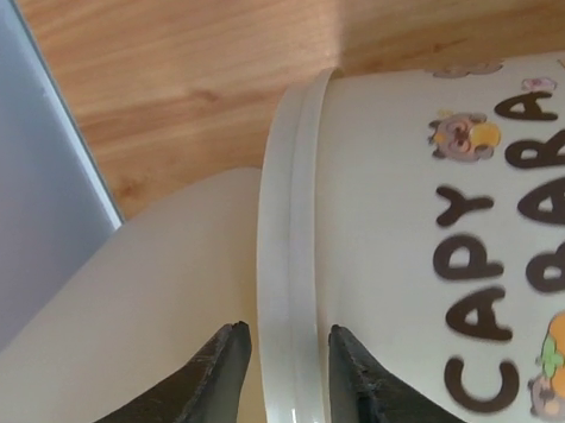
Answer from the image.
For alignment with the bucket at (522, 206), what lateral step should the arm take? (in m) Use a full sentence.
The horizontal offset in the image from the tool tip to the bucket at (522, 206) is 0.072 meters to the right.

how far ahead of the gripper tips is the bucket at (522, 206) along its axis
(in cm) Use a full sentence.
Moving straight along its axis, the tool tip reaches the level of the bucket at (522, 206) after 3.3 centimeters.

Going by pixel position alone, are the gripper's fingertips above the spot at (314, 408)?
Yes.

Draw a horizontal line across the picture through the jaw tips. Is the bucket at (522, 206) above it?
Yes.

